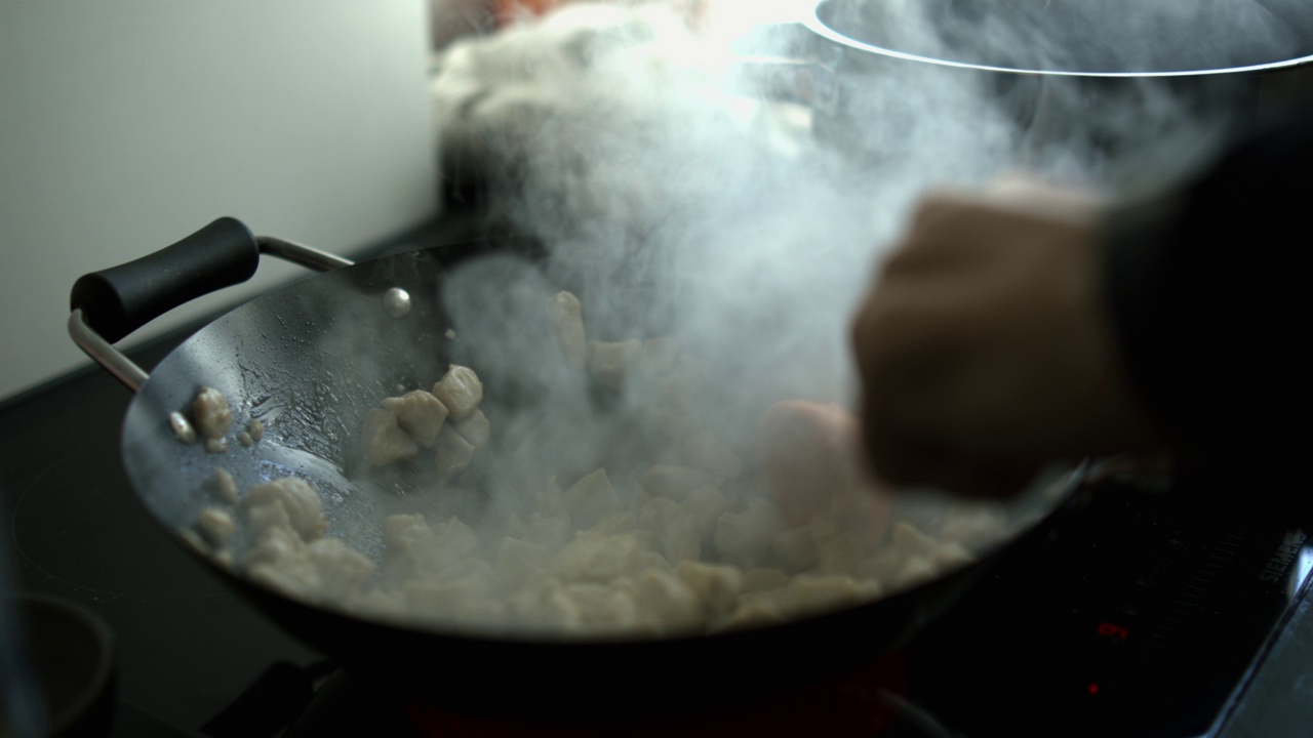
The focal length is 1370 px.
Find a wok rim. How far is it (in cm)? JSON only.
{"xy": [572, 640], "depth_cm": 40.6}
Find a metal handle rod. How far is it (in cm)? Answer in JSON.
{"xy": [140, 373], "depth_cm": 53.0}
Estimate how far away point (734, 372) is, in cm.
67.3
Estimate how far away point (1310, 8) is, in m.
0.620
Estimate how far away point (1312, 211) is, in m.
0.371
